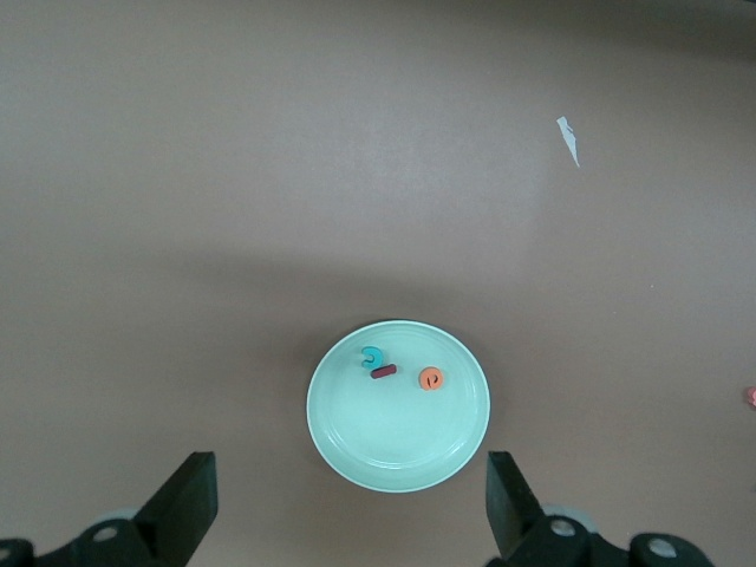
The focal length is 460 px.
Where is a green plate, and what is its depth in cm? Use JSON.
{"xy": [395, 436], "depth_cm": 51.9}
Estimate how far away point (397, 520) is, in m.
0.544
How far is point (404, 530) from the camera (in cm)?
54.7
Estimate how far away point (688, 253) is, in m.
0.499
